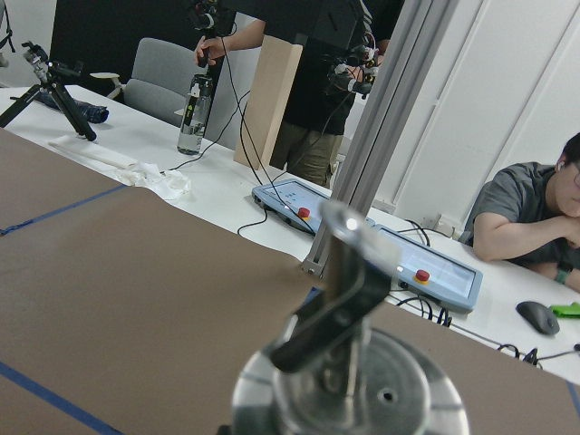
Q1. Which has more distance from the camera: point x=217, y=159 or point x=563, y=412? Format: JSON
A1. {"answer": "point x=217, y=159"}

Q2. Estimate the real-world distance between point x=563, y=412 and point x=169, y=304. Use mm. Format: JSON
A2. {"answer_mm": 544}

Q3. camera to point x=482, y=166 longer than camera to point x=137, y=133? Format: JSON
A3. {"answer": true}

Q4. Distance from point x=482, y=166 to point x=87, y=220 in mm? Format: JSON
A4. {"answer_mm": 2200}

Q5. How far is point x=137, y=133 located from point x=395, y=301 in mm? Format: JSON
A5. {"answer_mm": 945}

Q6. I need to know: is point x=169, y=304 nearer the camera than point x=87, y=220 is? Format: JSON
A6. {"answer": true}

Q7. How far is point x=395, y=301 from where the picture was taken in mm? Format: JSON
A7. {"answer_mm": 853}

